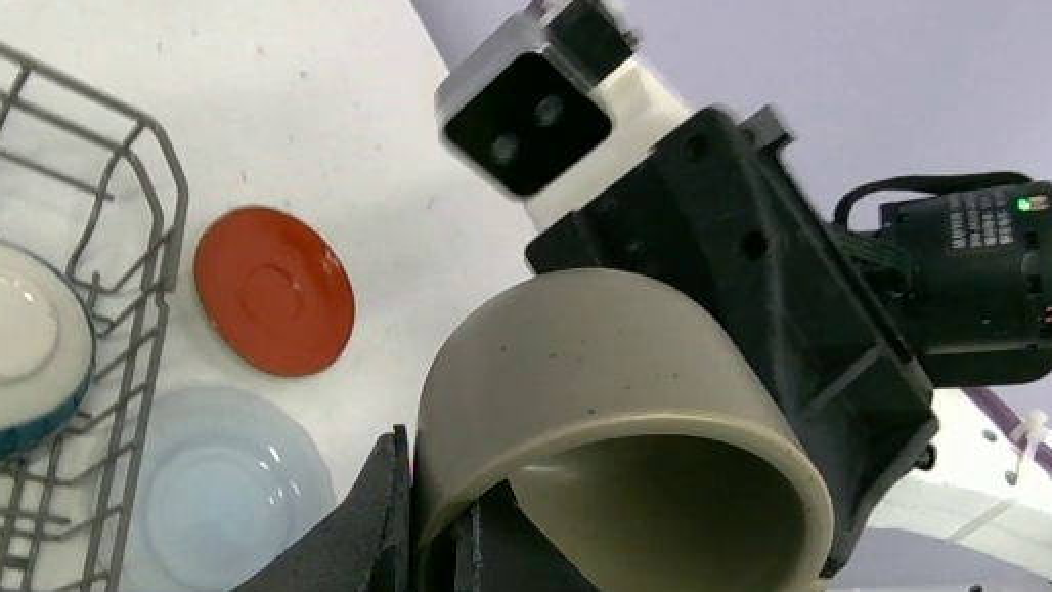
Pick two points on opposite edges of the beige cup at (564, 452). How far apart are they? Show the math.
True span ~ 5.6 cm
Opposite edges: (417, 461), (795, 439)
Span in pixels = sqrt((795 - 417)**2 + (461 - 439)**2) = 379 px
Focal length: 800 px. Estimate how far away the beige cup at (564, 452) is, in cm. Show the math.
Depth = focal length * true span / span in pixels = 800 * 5.6 / 379 = 11.8 cm
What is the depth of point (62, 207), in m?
0.471
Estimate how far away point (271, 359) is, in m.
0.518
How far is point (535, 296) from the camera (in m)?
0.141
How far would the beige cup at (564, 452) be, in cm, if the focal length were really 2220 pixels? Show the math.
Depth = focal length * true span / span in pixels = 2220 * 5.6 / 379 = 32.8 cm
